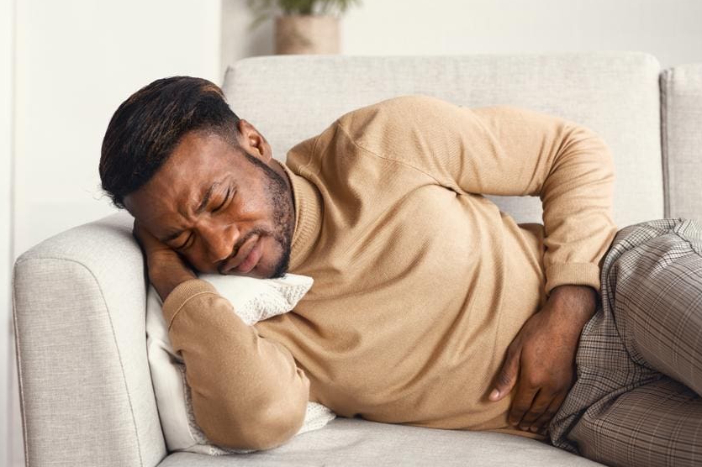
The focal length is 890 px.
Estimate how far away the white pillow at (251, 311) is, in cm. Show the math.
Edges: (158, 414), (334, 414)
True span ≈ 25.4 cm
Span in pixels = 334 - 158 = 176 px
Distance = focal length · true span / span in pixels = 890 · 25.4 / 176 = 128.4 cm
